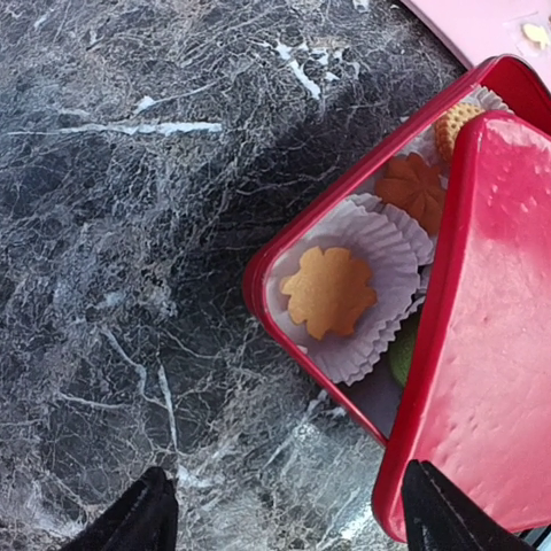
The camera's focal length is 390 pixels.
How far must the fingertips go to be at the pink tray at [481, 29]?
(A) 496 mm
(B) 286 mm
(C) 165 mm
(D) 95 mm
(B) 286 mm

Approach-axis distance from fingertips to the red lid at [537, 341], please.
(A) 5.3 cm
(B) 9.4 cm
(A) 5.3 cm

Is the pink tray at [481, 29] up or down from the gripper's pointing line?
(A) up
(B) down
(A) up

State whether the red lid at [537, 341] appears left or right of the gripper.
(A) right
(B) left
(A) right

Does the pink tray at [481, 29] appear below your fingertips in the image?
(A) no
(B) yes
(A) no

